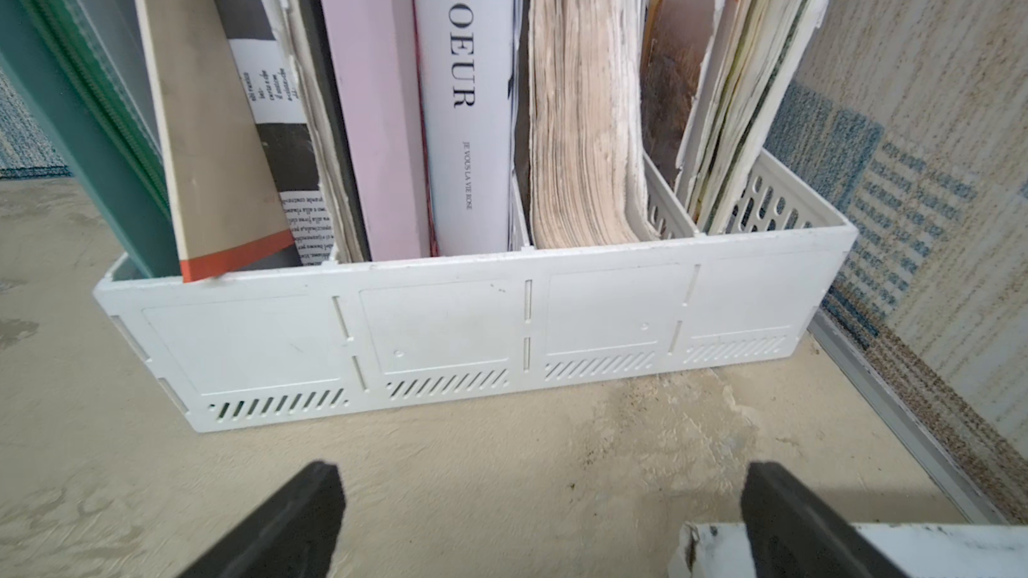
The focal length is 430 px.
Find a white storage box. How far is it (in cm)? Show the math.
Pixel: (316, 341)
Edge pixels: (126, 338), (852, 243)
Span in pixels = sqrt((852 - 126)^2 + (338 - 243)^2) = 732 px
True span ≈ 32.5 cm
Depth = focal length * true span / span in pixels = 430 * 32.5 / 732 = 19.1 cm
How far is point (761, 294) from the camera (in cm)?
22.0
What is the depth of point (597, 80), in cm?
19.1
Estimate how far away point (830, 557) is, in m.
0.069
